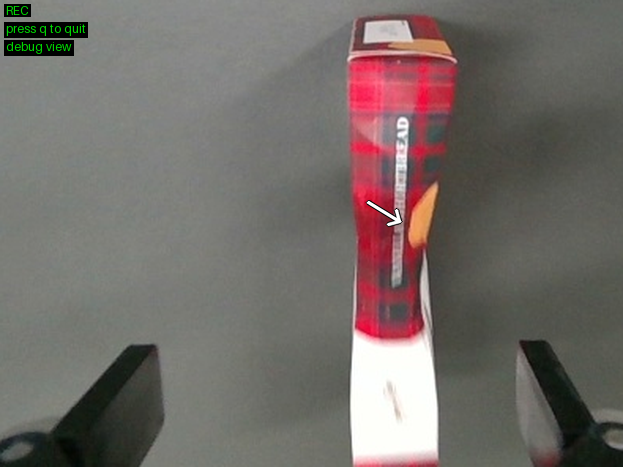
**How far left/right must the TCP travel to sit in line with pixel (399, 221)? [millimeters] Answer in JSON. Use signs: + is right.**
{"right_mm": 20}

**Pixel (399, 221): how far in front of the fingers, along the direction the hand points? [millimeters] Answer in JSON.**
{"result_mm": 76}

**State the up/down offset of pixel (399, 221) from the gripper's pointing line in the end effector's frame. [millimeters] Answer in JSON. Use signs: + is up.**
{"up_mm": 12}

